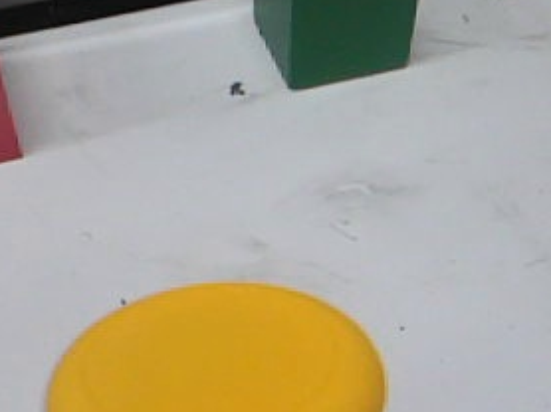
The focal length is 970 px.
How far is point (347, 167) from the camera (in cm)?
34.3
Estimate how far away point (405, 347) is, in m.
0.292
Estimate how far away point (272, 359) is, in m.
0.105
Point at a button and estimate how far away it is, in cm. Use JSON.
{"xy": [209, 401], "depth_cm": 10.1}
